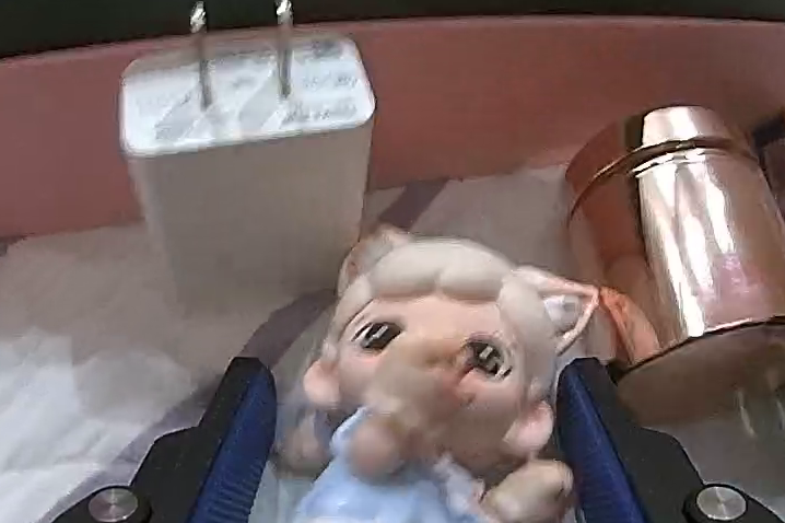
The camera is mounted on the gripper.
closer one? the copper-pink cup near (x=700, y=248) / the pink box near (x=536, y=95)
The copper-pink cup.
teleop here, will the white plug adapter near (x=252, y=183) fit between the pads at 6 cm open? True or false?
True.
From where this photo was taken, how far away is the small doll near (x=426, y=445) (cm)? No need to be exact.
9 cm.
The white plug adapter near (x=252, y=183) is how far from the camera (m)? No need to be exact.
0.10 m.
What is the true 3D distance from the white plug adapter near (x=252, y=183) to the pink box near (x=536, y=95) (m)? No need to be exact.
0.07 m.
